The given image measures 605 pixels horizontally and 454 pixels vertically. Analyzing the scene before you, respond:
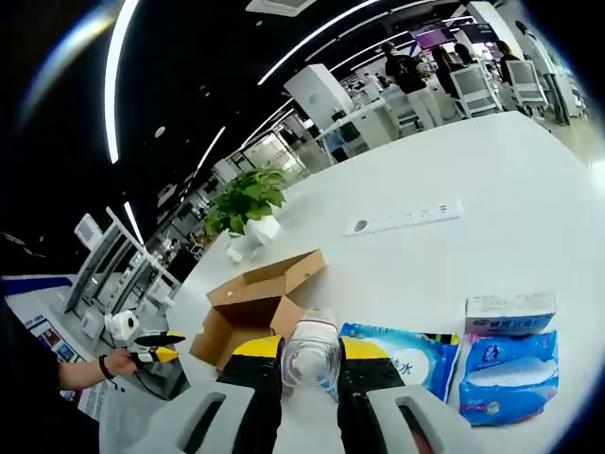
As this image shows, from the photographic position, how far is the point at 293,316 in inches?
12.64

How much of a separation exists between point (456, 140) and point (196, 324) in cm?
123.2

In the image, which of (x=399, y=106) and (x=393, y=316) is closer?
(x=393, y=316)

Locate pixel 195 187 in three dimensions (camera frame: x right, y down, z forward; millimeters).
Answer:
(-3695, -1804, 5465)

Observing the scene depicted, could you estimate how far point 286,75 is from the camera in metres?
3.860

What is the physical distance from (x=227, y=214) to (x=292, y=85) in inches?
219.68

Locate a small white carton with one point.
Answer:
(510, 310)

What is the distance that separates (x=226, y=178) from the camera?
18.452 ft

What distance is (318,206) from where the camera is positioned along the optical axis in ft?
2.537

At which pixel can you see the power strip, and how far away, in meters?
(406, 218), 0.410 meters

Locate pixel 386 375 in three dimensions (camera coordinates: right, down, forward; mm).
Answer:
(30, 52, 63)

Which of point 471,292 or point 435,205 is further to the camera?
point 435,205

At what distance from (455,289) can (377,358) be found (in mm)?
239

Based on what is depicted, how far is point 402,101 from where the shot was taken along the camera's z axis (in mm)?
2084

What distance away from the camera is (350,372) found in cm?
7.1

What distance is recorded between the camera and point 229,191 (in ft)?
2.182

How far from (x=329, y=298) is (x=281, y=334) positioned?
13.6 centimetres

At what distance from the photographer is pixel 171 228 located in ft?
17.066

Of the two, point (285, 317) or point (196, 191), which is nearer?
point (285, 317)

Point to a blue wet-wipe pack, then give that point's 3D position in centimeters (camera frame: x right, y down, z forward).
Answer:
(402,352), at (11.0, 13.0, 19.7)
